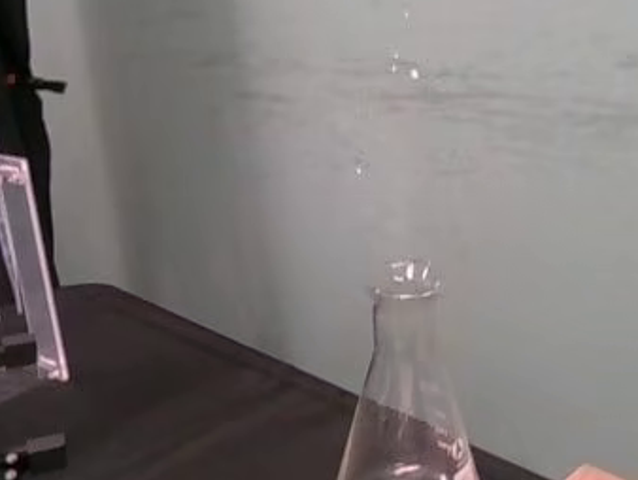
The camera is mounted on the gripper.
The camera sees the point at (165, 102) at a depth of 115.9 centimeters.
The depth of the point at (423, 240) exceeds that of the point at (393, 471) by 46.2 centimeters.
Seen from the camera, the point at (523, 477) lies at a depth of 48.2 centimeters.
